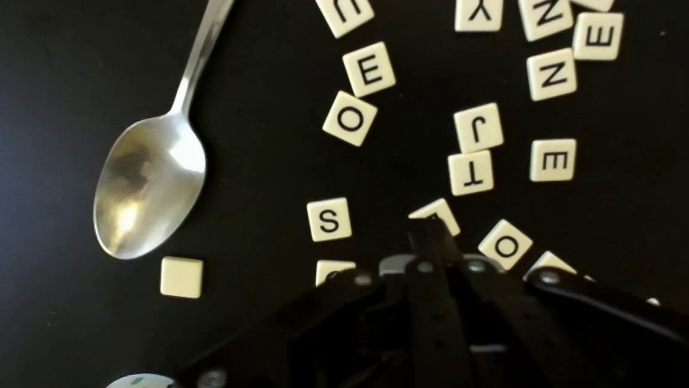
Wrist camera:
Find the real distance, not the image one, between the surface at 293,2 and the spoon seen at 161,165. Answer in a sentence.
My estimate is 89 millimetres.
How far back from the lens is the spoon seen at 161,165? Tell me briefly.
Roughly 192 millimetres.
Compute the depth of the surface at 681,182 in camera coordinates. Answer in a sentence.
Its depth is about 207 millimetres.
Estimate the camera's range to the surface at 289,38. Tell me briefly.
Maybe 190 millimetres.
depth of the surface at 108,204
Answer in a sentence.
The surface at 108,204 sits about 191 millimetres away.
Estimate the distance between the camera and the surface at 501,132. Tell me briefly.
Looks like 199 millimetres.
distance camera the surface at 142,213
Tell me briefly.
Somewhere near 191 millimetres.
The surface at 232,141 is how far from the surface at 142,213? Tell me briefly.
Estimated: 49 millimetres.
